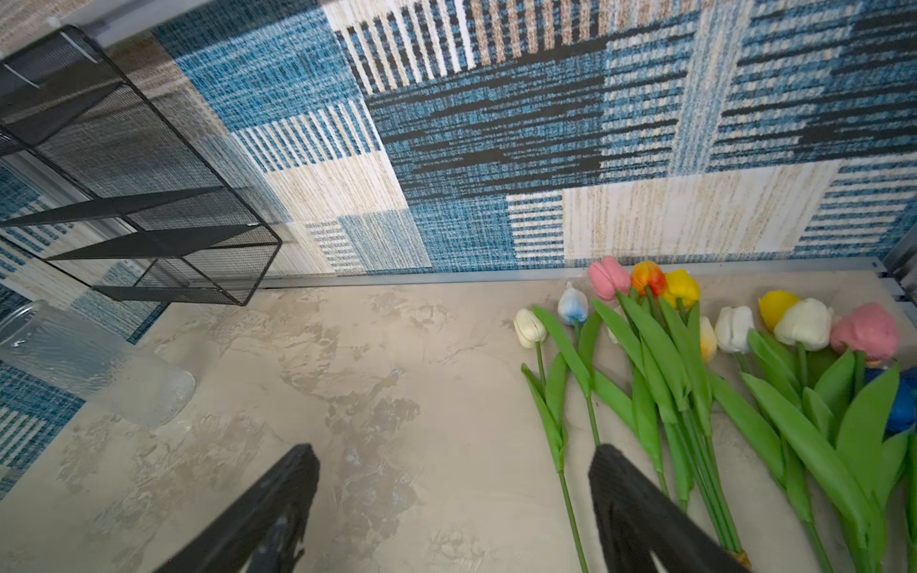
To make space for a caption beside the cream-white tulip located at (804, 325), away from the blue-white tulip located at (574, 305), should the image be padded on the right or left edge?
Right
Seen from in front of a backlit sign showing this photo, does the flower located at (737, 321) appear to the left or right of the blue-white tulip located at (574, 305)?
Right
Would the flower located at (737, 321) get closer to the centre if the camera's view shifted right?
Yes
